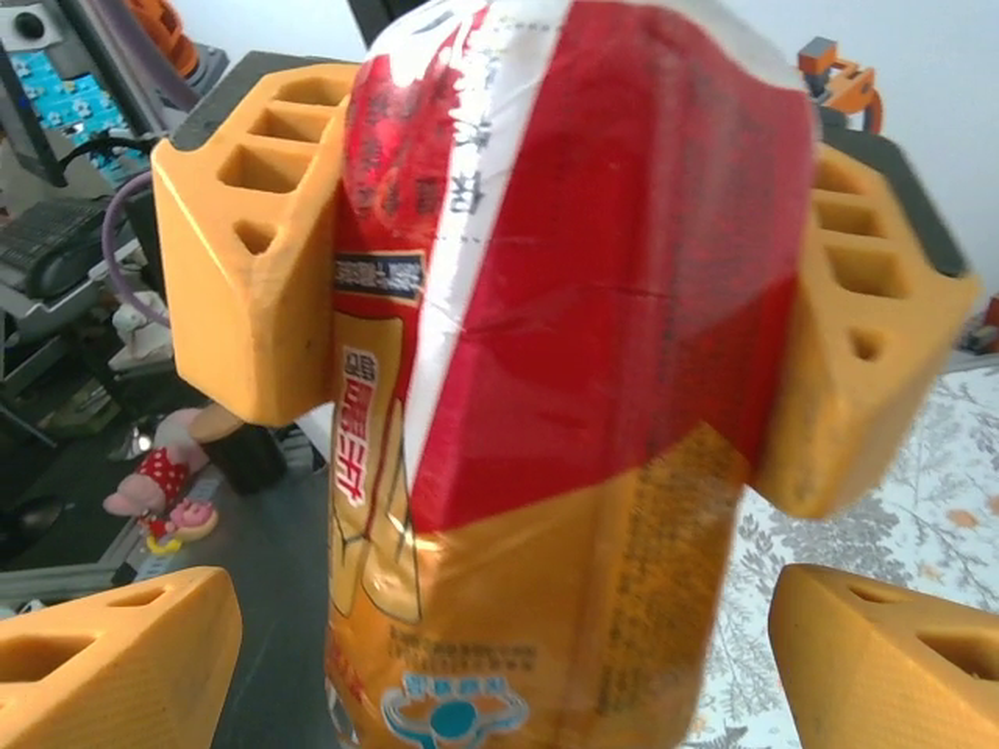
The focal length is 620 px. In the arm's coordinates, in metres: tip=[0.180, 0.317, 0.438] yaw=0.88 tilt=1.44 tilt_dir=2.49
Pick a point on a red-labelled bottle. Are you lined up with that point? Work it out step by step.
Red-labelled bottle: at (547, 345)
Going straight down, the gripper lands at: (504, 597)
Gap right in the picture ≈ 0.016 m
Gap up in the picture ≈ -0.002 m
Picture right, in the arm's axes = (cos(yaw), sin(yaw)) = (cos(0.88), sin(0.88)) = (0.637, 0.771)
Picture up, in the arm's axes = (-sin(yaw), cos(yaw)) = (-0.771, 0.637)
Move = gap right · picture right + gap up · picture up = 0.016 · (0.637, 0.771) + (-0.002) · (-0.771, 0.637) = (0.012, 0.011) m
Goal = tip + move = (0.180, 0.317) + (0.012, 0.011) = (0.192, 0.328) m
Length of the move = √(0.012² + 0.011²) = 0.016 m
Lined up (within 0.02 m)? 0.016 < 0.02, so yes
